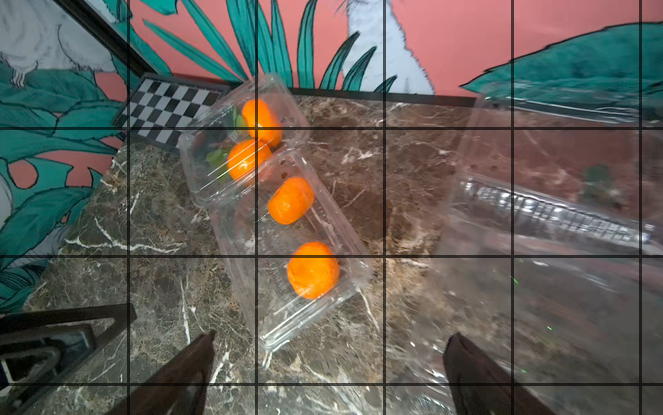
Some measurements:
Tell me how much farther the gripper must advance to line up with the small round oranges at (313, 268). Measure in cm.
around 12.8 centimeters

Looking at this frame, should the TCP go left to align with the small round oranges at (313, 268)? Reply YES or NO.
YES

